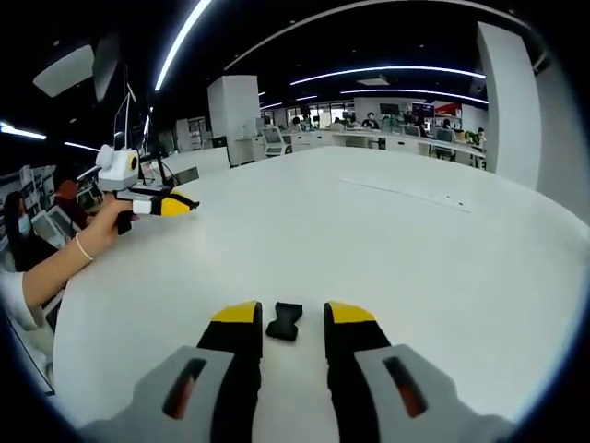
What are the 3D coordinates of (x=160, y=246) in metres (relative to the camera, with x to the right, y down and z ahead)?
(-0.188, 0.037, 0.224)

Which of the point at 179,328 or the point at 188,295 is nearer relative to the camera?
the point at 179,328

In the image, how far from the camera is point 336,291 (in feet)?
0.477

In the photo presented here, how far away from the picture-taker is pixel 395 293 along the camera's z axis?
0.433 feet

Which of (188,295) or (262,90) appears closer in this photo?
(188,295)

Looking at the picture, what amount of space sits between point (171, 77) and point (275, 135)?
3105mm

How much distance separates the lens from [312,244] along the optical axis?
0.684ft

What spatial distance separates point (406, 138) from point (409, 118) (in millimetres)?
3411

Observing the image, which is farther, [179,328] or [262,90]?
[262,90]

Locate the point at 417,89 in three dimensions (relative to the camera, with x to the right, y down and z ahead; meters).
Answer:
(3.279, -3.493, 3.502)

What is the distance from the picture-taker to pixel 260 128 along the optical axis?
3788 millimetres

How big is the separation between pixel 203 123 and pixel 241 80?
5.598 ft

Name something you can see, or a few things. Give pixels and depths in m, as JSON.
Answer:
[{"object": "counter", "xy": [415, 240], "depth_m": 0.190}]

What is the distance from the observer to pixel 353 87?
177.90 inches

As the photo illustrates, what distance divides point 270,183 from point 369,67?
4.987 meters

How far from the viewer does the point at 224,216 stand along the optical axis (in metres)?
0.295

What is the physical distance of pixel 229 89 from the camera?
3699 millimetres

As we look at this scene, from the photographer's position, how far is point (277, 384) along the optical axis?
82 millimetres
